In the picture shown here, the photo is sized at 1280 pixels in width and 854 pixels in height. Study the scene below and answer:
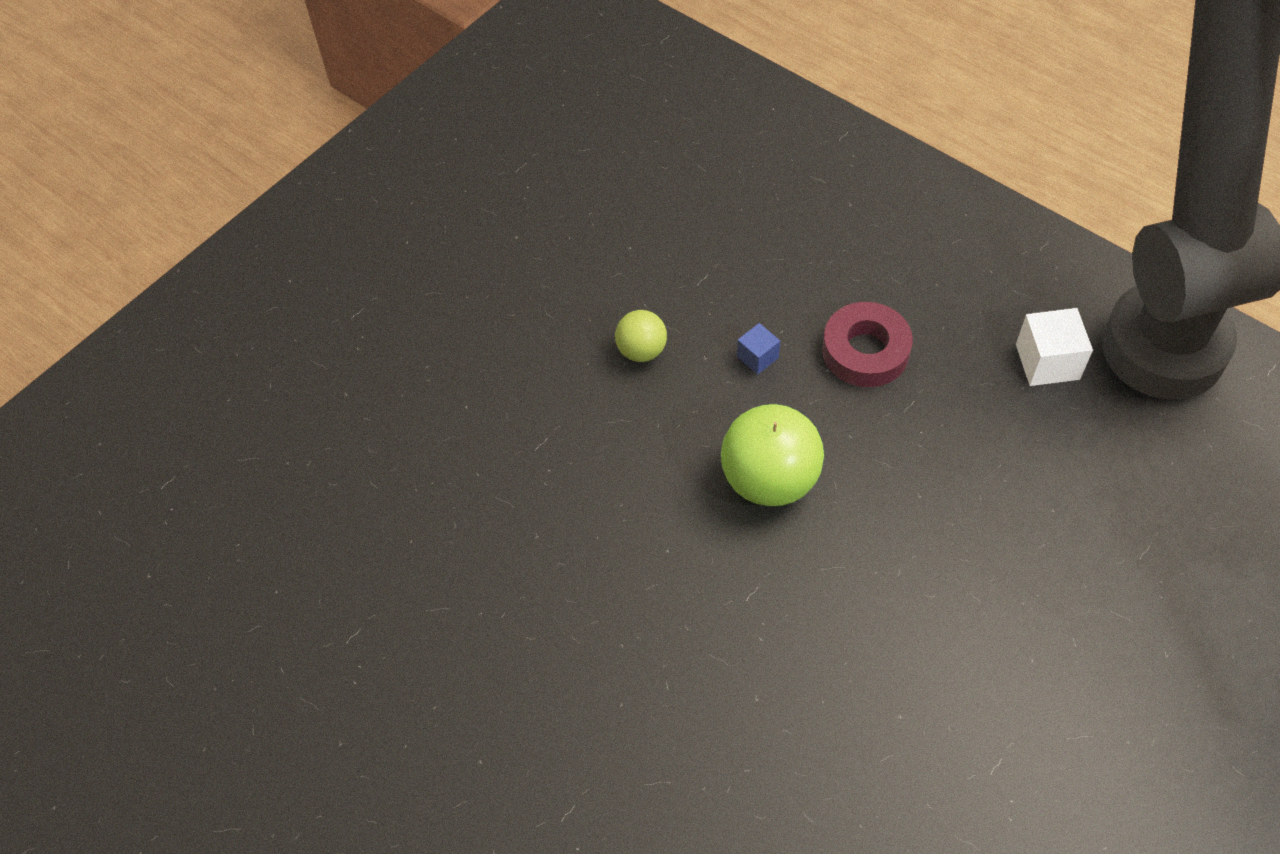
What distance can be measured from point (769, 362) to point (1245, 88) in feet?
1.25

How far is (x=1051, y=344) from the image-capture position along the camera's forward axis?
1019 mm

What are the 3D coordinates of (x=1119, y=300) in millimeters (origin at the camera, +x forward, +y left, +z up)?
(1047, -366, 96)

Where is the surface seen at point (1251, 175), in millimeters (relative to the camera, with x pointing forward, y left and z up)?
(900, -401, 165)

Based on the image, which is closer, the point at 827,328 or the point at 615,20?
the point at 827,328

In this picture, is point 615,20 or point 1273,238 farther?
point 615,20

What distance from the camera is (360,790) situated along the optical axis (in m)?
0.90

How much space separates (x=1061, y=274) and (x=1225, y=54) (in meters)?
0.27

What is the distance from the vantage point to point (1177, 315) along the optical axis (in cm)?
94.8

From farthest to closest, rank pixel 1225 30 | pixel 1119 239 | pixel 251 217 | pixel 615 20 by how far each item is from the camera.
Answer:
pixel 1119 239
pixel 615 20
pixel 251 217
pixel 1225 30

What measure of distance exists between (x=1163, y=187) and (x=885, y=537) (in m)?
1.55

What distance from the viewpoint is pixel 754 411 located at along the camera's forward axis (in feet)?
3.19

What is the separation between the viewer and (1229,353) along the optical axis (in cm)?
101.6

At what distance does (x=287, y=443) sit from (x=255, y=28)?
1.75 m

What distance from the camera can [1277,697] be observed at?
0.91 metres

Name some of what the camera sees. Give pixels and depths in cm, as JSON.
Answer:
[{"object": "ball", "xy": [640, 336], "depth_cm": 103.9}]

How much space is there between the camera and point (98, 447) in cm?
104.4

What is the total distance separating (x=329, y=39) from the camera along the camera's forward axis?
234.1 centimetres
